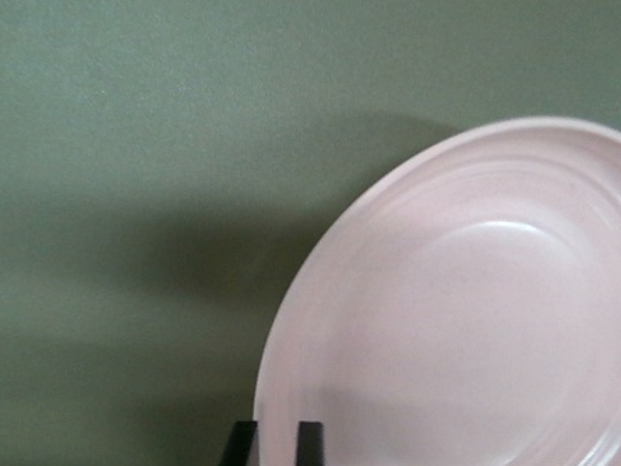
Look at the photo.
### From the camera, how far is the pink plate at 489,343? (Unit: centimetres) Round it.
About 20 cm.

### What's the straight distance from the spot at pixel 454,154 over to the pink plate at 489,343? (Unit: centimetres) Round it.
About 7 cm.

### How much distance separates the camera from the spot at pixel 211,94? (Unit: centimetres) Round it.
About 19 cm.

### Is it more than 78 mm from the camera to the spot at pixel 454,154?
Yes.

